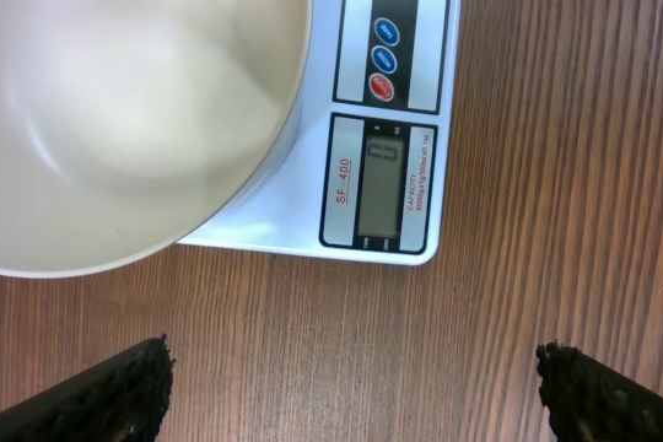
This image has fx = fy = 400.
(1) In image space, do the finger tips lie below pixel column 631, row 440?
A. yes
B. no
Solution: B. no
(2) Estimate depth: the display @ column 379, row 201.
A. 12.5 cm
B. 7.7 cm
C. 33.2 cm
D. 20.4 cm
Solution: D. 20.4 cm
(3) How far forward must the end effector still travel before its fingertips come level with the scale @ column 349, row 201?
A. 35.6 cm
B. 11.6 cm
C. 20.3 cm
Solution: B. 11.6 cm
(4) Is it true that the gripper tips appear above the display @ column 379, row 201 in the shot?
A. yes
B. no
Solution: B. no
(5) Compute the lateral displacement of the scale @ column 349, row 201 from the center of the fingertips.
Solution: Left: 0.8 cm
